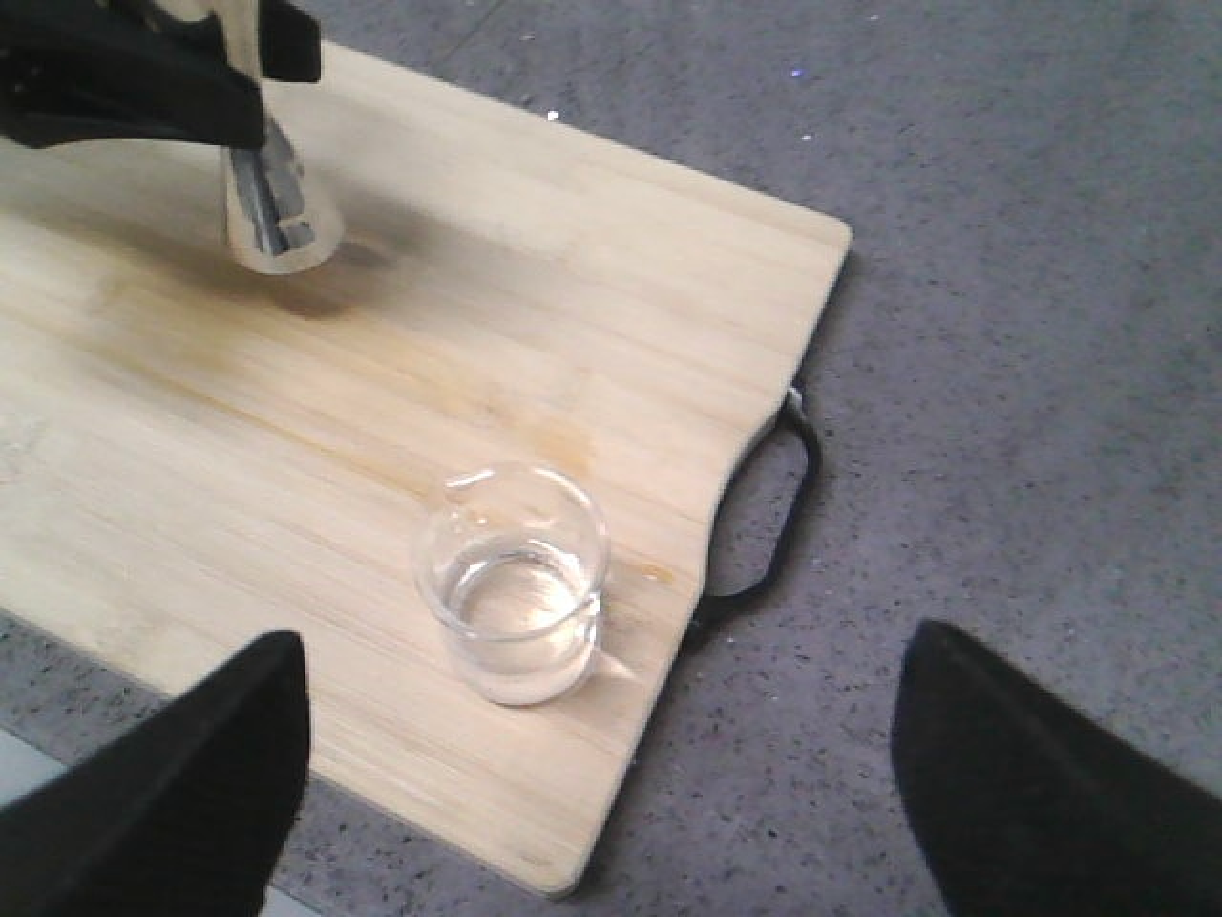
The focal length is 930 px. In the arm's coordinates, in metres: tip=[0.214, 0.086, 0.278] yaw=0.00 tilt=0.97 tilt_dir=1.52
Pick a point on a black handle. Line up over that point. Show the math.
Black handle: pixel (715, 610)
Going straight down, the gripper lands at: (579, 902)
Error right in the picture ≈ 0.042 m
Error up in the picture ≈ 0.081 m
Picture right, in the arm's axes = (cos(yaw), sin(yaw)) = (cos(0.00), sin(0.00)) = (1.000, 0.000)
Picture up, in the arm's axes = (-sin(yaw), cos(yaw)) = (0.000, 1.000)
Move = error right * picture right + error up * picture up = 0.042 * (1.000, 0.000) + 0.081 * (0.000, 1.000) = (0.042, 0.081) m
Goal = tip + move = (0.214, 0.086) + (0.042, 0.081) = (0.256, 0.167) m
Length of the move = sqrt(0.042^2 + 0.081^2) = 0.091 m
Lined up before the move (within 0.02 m)? 0.091 >= 0.02, so no
